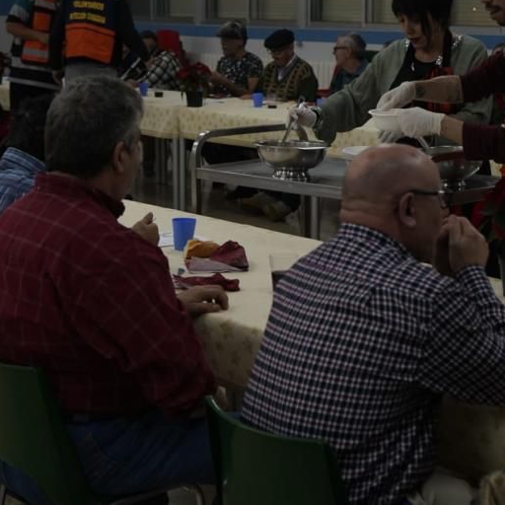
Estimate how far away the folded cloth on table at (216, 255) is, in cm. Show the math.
Edges: (184, 255), (247, 255)
Actual size ≈ 16.6 cm
Size in pixels = 247 - 184 = 63 px
Focal length ≈ 1190 px
Distance from the camera = focal length * actual size / size in pixels = 1190 * 16.6 / 63 = 313.6 cm
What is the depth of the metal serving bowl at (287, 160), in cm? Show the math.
Edges: (257, 147), (326, 151)
Actual size ≈ 24.6 cm
Size in pixels = sqrt((326 - 257)^2 + (151 - 147)^2) = 69 px
Distance from the camera = focal length * actual size / size in pixels = 1190 * 24.6 / 69 = 424.3 cm
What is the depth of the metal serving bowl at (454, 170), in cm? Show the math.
Edges: (433, 146), (456, 189)
Actual size ≈ 15.5 cm
Size in pixels = sqrt((456 - 433)^2 + (189 - 146)^2) = 49 px
Distance from the camera = focal length * actual size / size in pixels = 1190 * 15.5 / 49 = 376.4 cm
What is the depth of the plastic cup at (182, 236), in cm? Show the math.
Edges: (182, 217), (182, 251)
Actual size ≈ 9.7 cm
Size in pixels = 251 - 217 = 34 px
Distance from the camera = focal length * actual size / size in pixels = 1190 * 9.7 / 34 = 339.5 cm
